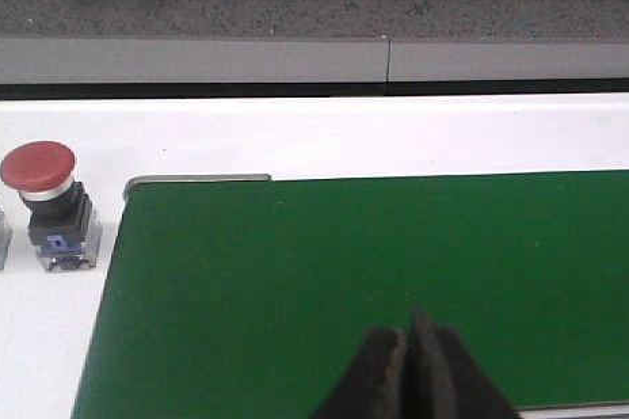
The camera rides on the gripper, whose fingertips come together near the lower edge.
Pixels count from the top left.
fingertips to the green belt under 6 in? -> no
The red button is how far from the camera (inches)? -> 14.3
For alignment with the red button, is a left correction of the hand required? -> yes
